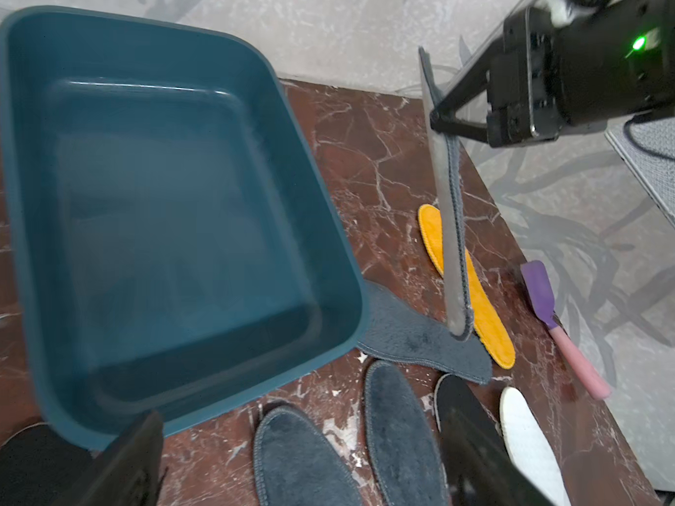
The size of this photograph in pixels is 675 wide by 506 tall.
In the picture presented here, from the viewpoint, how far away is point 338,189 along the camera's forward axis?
453 millimetres

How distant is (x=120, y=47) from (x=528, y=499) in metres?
0.422

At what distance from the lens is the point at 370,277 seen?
0.419 m

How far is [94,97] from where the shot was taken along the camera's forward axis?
31.2 centimetres

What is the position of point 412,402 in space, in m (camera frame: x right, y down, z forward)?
(0.077, 0.150, 0.368)

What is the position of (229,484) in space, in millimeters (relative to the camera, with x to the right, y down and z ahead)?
(-87, 172, 258)

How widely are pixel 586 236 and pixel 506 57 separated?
514 millimetres

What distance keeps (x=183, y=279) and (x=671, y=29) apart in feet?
1.126

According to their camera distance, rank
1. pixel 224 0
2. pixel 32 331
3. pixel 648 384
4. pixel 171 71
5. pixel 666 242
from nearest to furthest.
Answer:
1. pixel 32 331
2. pixel 171 71
3. pixel 224 0
4. pixel 666 242
5. pixel 648 384

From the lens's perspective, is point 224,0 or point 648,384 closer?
point 224,0

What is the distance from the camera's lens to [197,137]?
14.16 inches

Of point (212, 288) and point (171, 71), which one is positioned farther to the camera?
point (171, 71)

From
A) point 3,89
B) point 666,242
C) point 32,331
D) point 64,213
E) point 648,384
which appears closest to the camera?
point 32,331

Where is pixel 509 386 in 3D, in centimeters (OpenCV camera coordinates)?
(21.4, 15.7, 44.5)

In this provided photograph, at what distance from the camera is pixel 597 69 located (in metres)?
0.185

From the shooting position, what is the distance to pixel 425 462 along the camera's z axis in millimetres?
347

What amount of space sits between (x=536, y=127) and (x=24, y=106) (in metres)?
0.371

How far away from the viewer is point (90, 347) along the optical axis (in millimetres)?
233

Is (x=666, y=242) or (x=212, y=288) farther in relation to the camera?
(x=666, y=242)

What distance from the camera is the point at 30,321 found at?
6.89 inches

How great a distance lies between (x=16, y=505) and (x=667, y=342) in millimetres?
764

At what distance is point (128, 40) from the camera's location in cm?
30.5
